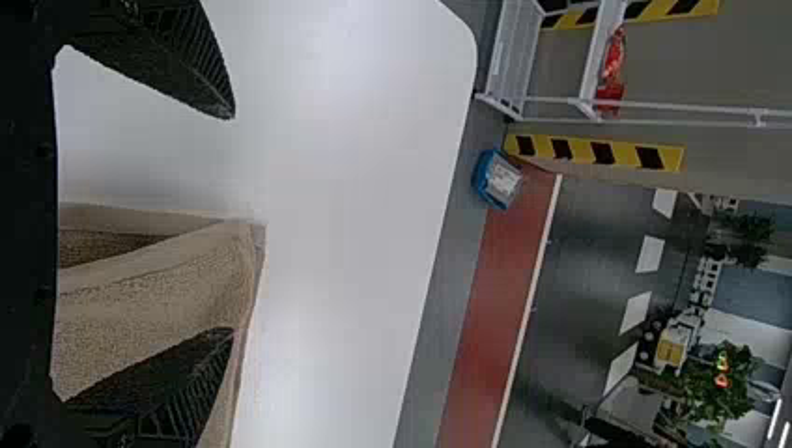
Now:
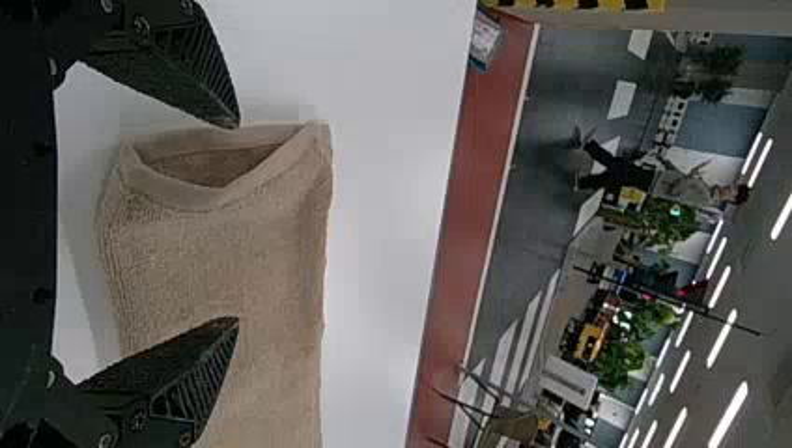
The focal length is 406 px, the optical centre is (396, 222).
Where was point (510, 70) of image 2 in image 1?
[532, 213]
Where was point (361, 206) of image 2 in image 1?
[303, 324]
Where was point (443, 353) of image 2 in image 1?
out of view
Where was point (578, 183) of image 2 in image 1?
[607, 336]
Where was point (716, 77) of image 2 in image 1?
[748, 243]
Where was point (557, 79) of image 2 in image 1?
[581, 227]
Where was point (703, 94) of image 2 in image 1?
[737, 258]
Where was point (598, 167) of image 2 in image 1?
[629, 321]
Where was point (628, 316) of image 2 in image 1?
out of view
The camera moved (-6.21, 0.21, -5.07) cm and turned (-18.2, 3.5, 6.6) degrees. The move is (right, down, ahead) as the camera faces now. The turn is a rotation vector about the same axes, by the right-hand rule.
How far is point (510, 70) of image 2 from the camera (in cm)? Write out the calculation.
Same point in image 1: (532, 213)
Lens distortion: small
Corrected for the turn = (532, 213) rotated by (18.2, -3.5, -6.6) degrees = (503, 65)
Shift in x = 503 - 510 = -7 px, too small to triangulate
Depth by eye: about 257.7 cm
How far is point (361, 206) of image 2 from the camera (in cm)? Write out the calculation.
Same point in image 1: (303, 324)
Lens distortion: small
Corrected for the turn = (303, 324) rotated by (18.2, -3.5, -6.6) degrees = (285, 205)
Shift in x = 285 - 361 = -76 px
Pixels from centre = 285 - 396 = -111 px
Depth = (focal length * move right - pixels from centre * move ahead) / shift = (406 * (-6.21) - (-111) * (-5.07)) / (-76) = (-2521.26 - 562.77) / (-76) = -3084.03 / (-76) = 40.6 cm
